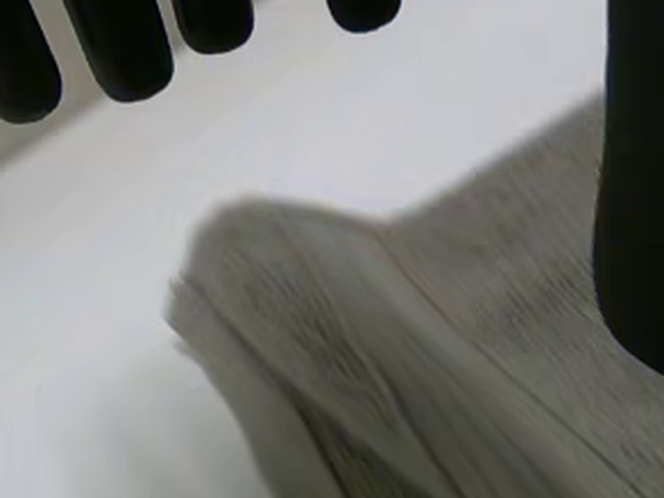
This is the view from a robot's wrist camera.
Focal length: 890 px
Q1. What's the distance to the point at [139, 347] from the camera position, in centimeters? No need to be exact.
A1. About 36 cm from the camera.

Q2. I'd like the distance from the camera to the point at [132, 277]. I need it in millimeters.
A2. Somewhere near 406 mm.

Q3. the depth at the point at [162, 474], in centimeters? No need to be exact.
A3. 30 cm or so.

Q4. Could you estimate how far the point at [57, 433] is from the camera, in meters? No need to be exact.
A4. The depth is 0.34 m.

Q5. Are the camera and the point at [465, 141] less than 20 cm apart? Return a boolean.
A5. False

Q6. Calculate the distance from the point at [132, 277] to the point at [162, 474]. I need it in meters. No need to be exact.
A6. The distance is about 0.13 m.

